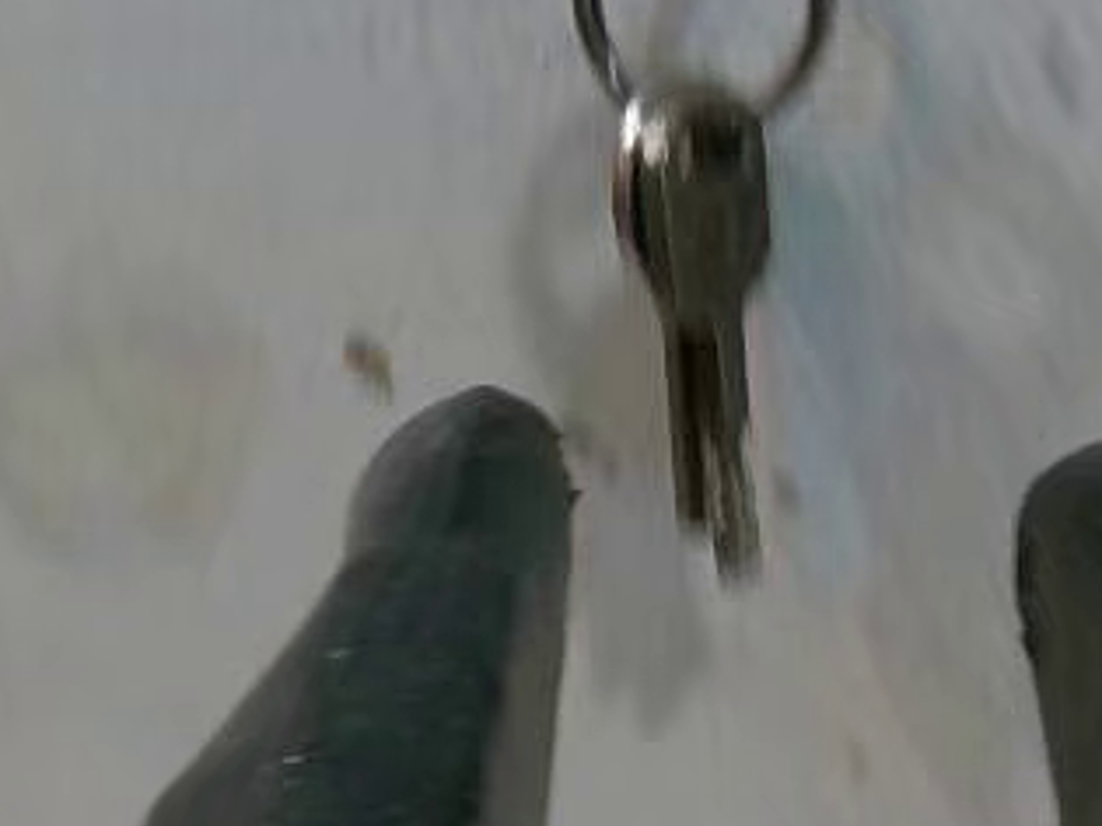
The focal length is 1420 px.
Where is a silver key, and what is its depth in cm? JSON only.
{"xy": [690, 145], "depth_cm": 13.1}
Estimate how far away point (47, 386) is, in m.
0.21
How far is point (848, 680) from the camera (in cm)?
15.0
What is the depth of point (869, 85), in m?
0.13
